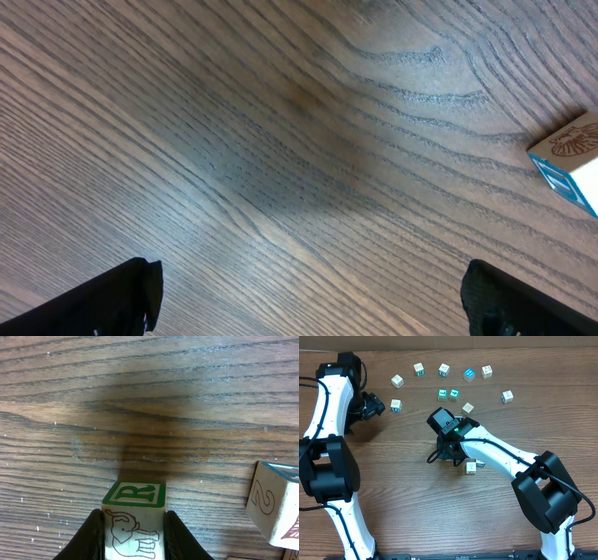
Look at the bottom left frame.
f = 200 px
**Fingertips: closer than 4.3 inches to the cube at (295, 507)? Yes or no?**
yes

